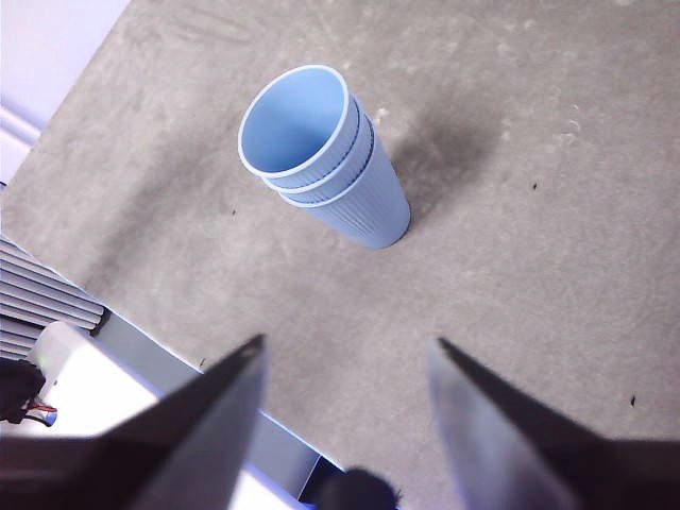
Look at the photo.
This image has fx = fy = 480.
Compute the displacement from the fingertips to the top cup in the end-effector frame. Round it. left 3 centimetres, then up 3 centimetres, then forward 24 centimetres
